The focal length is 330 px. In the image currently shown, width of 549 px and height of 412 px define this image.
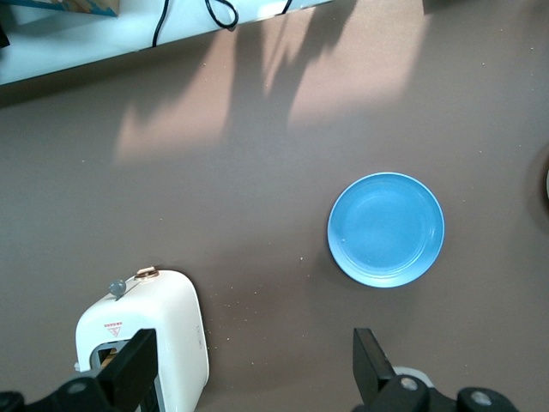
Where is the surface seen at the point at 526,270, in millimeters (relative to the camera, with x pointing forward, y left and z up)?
(592, -447, -110)

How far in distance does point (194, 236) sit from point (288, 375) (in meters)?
0.307

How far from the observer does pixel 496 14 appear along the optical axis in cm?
56.1

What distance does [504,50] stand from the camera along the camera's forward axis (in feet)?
1.853

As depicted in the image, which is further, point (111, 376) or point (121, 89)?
point (121, 89)

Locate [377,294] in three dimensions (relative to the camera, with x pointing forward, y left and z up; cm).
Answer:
(59.5, -17.9, -15.3)

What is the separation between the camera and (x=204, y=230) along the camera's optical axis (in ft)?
1.927

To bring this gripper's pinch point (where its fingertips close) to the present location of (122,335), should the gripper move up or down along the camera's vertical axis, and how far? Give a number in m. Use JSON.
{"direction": "down", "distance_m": 0.103}

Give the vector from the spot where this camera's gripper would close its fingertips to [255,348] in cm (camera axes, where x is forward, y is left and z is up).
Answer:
(43.9, 3.0, -19.0)

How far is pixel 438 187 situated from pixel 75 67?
2.182 feet

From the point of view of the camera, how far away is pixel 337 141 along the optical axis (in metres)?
0.576

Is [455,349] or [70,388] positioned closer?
[70,388]

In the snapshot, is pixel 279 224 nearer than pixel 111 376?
No

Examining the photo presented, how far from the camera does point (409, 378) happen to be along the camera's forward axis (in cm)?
10.6

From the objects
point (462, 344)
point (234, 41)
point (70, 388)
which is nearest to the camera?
point (70, 388)

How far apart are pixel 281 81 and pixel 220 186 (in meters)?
0.208

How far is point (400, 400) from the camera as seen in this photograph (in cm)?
9.6

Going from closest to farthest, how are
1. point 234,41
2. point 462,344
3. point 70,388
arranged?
point 70,388, point 234,41, point 462,344

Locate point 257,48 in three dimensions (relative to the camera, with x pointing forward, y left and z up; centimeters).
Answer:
(56.5, 3.4, 27.5)

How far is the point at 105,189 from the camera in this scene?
1.912 feet

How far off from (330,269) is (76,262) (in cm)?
45.5

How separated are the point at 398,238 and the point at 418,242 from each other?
1.37 inches

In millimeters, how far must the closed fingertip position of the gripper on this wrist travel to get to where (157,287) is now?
374

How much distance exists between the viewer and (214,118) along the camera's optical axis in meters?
0.574

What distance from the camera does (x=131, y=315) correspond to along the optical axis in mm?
431

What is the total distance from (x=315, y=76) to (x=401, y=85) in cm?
14.9

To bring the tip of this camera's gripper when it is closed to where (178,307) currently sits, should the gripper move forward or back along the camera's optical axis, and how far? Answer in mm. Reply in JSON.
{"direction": "forward", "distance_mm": 327}
